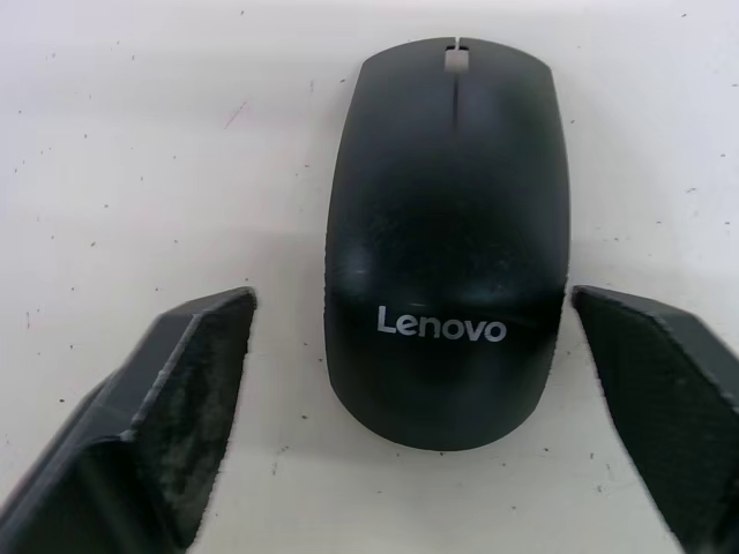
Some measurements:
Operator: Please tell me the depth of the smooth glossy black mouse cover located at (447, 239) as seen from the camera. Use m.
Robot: 0.093 m
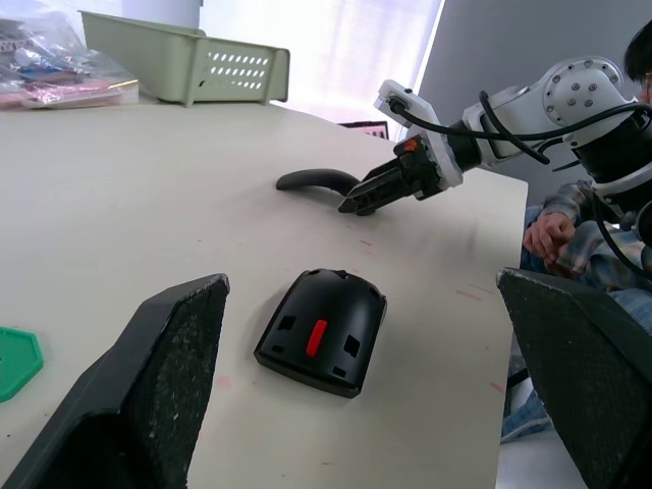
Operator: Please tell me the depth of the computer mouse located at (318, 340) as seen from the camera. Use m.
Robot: 0.206 m
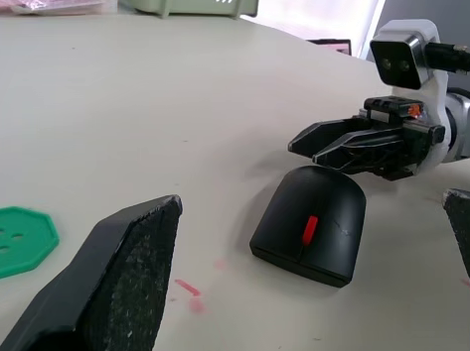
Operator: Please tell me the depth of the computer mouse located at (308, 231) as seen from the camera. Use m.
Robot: 0.213 m
